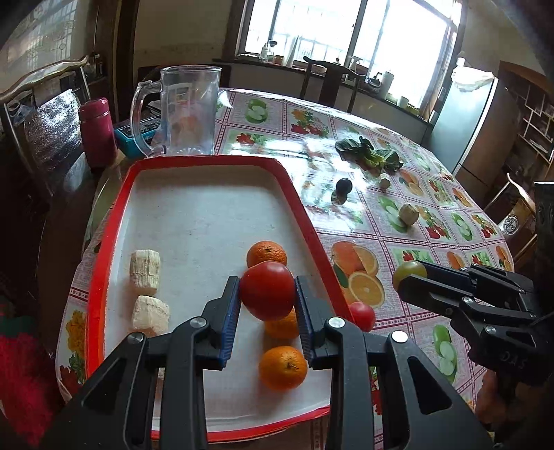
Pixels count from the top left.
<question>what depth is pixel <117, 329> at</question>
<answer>13.2 centimetres</answer>
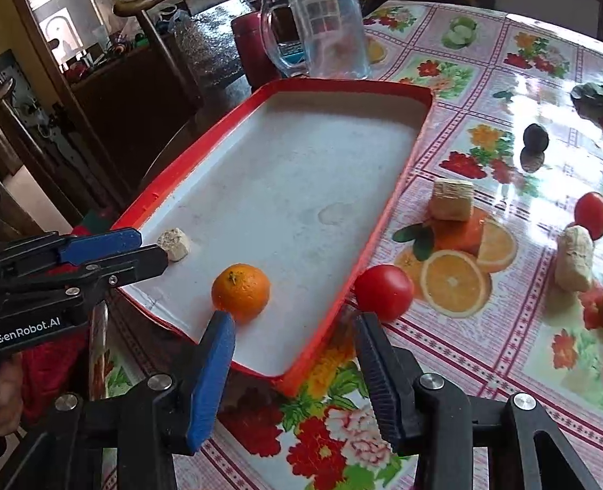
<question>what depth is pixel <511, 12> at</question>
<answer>100.3 centimetres</answer>
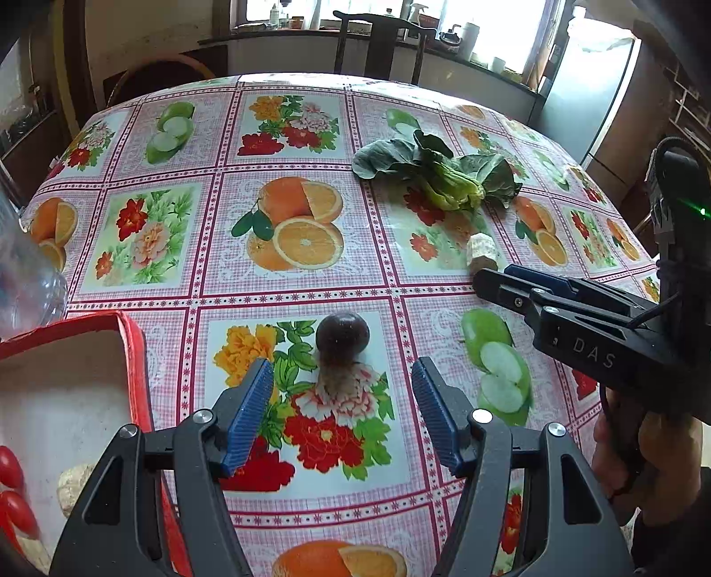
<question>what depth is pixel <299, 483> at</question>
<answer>10.5 centimetres</answer>
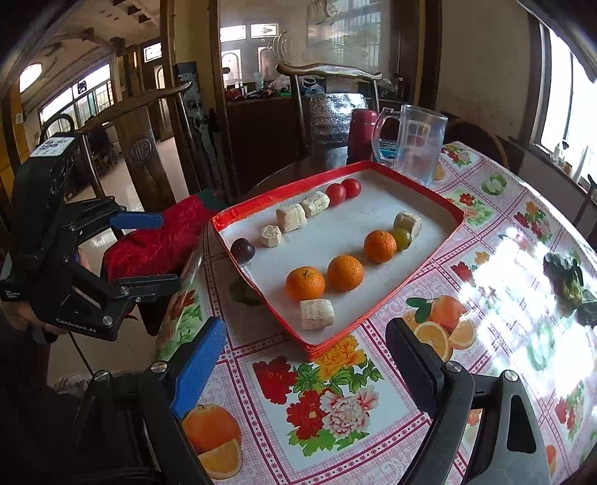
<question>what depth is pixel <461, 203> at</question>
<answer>34.5 centimetres</answer>
